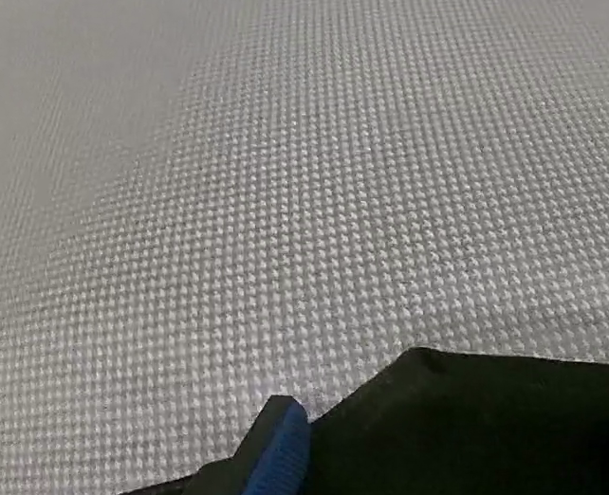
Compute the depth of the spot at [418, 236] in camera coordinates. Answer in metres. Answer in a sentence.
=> That's 0.139 m.
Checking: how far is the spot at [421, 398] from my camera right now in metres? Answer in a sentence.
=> It's roughly 0.113 m from the lens.
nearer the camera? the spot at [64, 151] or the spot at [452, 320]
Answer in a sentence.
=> The spot at [452, 320] is the nearer one.
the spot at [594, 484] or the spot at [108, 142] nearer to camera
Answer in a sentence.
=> The nearer one is the spot at [594, 484].
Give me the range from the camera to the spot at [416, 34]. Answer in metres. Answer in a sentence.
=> It's about 0.188 m away.
